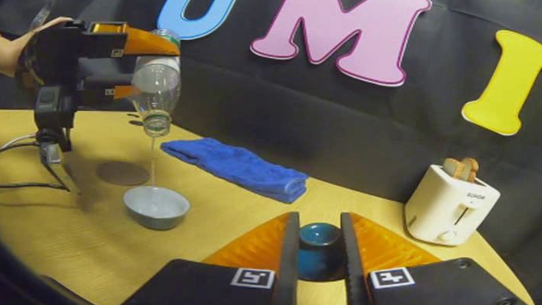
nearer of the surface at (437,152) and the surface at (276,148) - The surface at (437,152)
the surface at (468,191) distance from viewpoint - 265 mm
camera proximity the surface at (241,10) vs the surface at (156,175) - The surface at (156,175)
